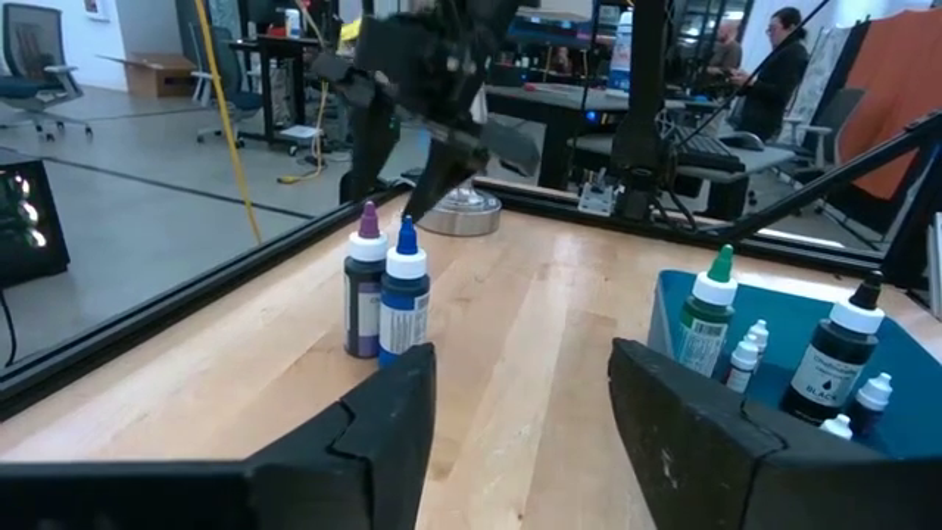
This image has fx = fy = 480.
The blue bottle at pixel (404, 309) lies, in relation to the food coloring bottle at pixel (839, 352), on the left side of it in the image.
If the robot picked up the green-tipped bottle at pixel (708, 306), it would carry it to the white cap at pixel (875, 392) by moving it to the right in the frame.
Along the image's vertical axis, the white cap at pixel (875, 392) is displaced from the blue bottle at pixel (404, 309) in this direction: down.
